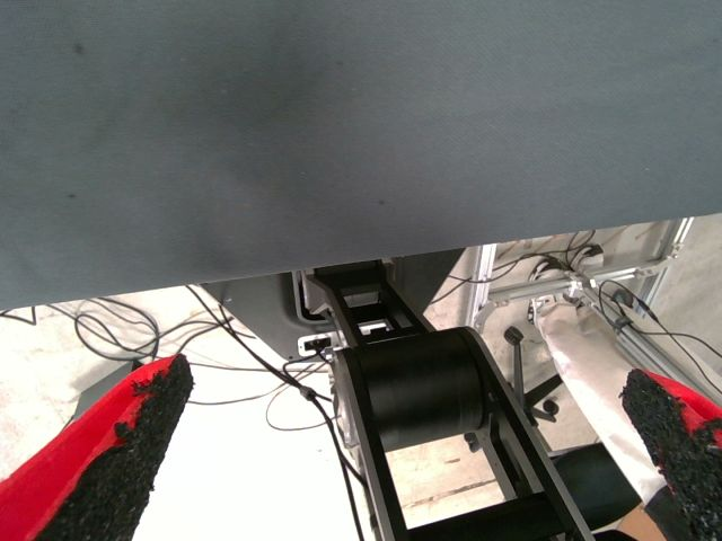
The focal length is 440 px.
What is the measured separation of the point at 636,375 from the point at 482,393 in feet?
1.27

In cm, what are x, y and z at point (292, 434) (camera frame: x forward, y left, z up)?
(163.4, 28.3, -59.7)

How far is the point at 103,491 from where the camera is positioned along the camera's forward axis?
6.3 cm

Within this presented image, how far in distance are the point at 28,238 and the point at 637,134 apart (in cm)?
23.4

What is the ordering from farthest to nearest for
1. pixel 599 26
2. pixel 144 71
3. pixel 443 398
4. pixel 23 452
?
pixel 23 452
pixel 443 398
pixel 599 26
pixel 144 71

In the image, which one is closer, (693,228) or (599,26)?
(599,26)

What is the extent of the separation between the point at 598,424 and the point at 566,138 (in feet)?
3.97

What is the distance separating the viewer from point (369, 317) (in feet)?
2.50

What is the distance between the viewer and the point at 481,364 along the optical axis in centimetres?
46.3

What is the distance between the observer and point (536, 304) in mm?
1467

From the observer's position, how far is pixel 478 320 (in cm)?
135.3

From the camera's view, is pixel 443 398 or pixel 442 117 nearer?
pixel 442 117

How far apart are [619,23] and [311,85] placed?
11.2 cm

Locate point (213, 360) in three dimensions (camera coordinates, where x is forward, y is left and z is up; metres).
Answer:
(1.344, 0.475, -0.262)

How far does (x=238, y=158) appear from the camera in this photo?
5.78 inches

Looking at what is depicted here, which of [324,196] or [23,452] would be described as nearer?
[324,196]

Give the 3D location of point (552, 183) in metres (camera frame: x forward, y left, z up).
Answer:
(0.185, -0.078, 0.039)

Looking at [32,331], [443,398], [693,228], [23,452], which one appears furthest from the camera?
[693,228]

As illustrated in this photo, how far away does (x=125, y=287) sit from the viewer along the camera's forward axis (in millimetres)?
163

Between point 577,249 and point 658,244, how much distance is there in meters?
0.26

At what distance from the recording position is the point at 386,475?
0.38m

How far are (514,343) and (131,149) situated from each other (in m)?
1.62

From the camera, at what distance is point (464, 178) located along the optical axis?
0.17m
